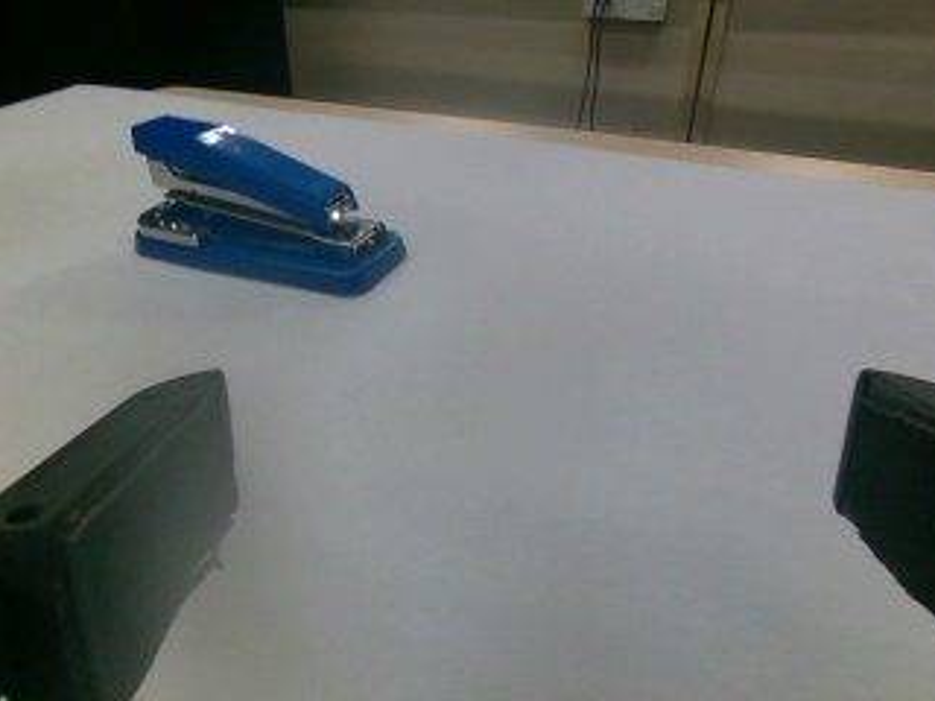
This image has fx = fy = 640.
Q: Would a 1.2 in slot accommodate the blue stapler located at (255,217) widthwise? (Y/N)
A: N
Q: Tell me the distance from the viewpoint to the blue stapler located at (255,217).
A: Depth: 0.291 m.
